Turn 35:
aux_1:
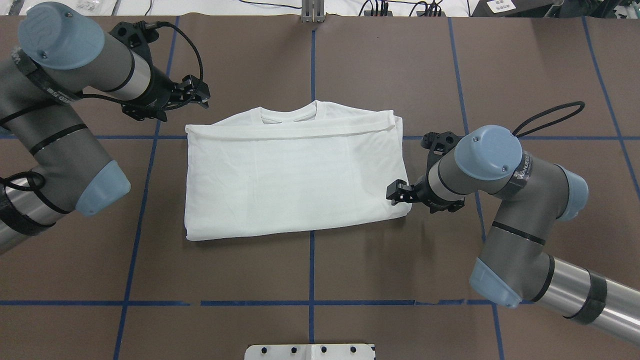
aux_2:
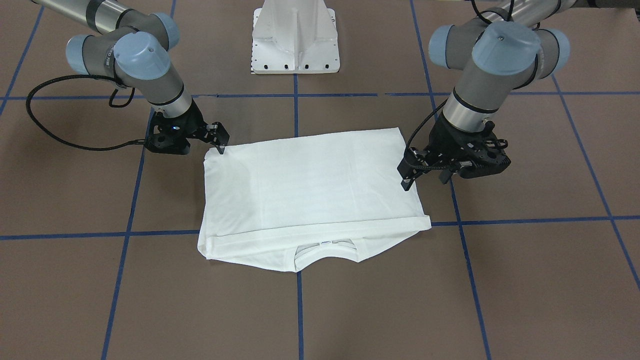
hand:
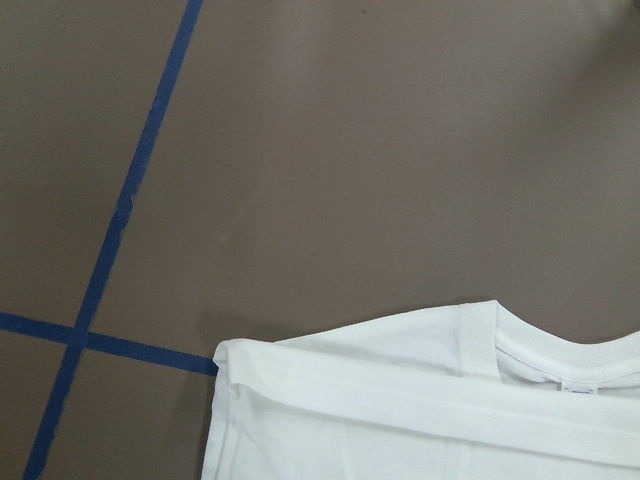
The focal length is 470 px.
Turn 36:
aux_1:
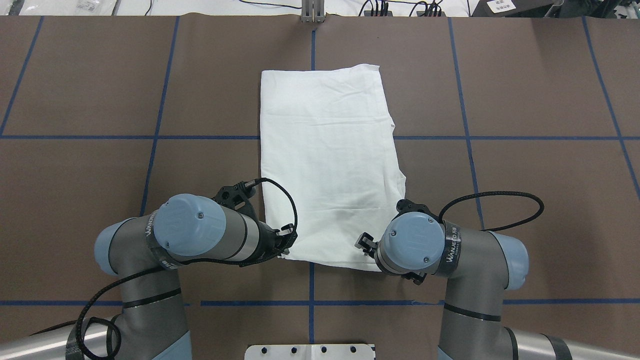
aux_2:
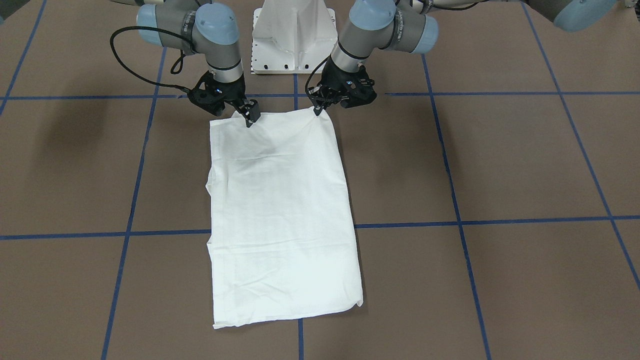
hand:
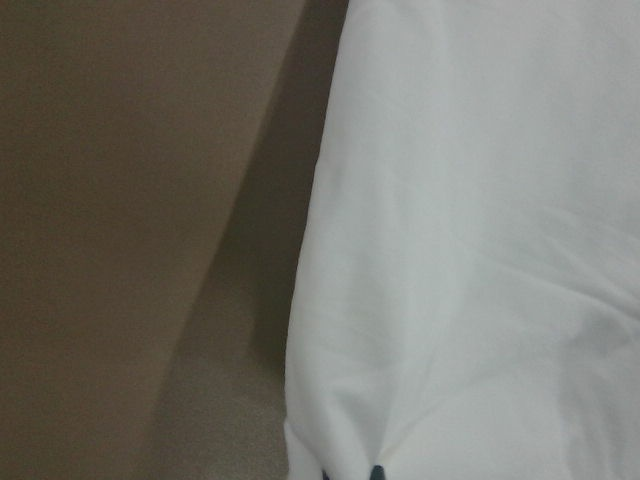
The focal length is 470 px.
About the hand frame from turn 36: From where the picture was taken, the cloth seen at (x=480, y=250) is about twenty-two centimetres away.
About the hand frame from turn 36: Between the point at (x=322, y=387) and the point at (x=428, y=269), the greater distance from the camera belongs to the point at (x=428, y=269).
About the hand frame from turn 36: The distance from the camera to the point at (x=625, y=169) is twenty-four centimetres.
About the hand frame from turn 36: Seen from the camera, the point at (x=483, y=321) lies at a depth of twenty-two centimetres.
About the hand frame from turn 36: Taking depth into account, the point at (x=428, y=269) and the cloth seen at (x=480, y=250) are four centimetres apart.
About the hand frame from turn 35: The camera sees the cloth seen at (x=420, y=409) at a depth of thirty centimetres.
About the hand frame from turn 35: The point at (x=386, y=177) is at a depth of thirty-three centimetres.
